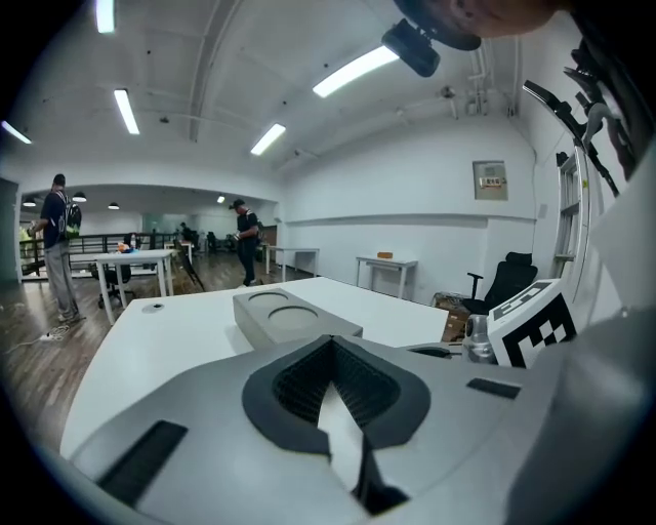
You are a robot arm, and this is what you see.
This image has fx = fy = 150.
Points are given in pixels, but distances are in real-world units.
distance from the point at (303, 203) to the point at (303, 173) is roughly 0.9 m
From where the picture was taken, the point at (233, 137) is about 2.8 m away.
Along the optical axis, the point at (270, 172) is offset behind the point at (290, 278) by 0.7 m.
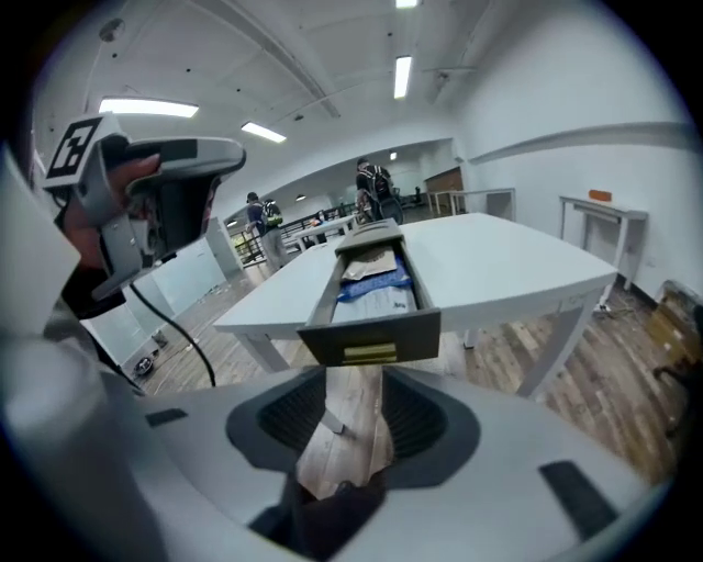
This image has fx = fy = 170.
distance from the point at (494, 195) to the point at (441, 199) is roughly 2.3 m
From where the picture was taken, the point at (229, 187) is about 4.1 m away.
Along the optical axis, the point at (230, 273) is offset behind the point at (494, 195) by 2.4 m.
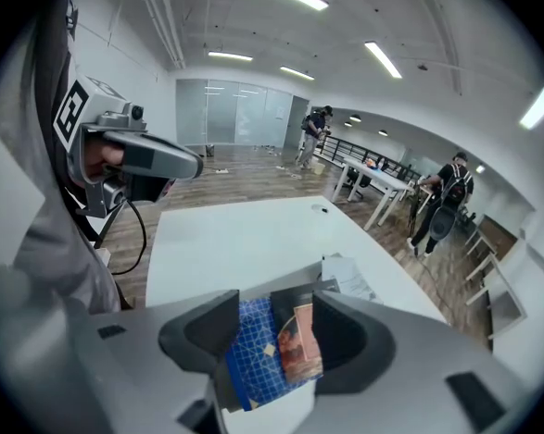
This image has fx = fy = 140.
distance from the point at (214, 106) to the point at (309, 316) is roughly 5.6 m
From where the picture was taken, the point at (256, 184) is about 2.4 m away.
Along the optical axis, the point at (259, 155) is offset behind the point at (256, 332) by 4.0 m.
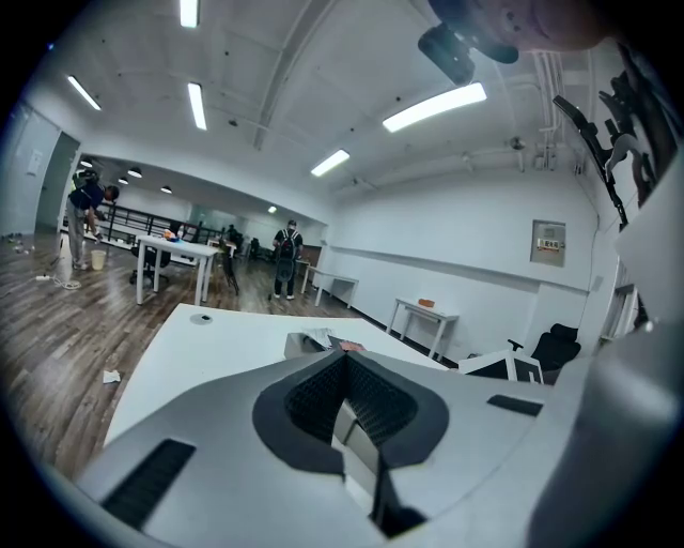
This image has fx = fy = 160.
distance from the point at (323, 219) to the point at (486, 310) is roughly 4.6 m
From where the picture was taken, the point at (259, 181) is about 3.6 m away.
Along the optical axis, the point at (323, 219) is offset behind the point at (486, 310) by 3.1 m.
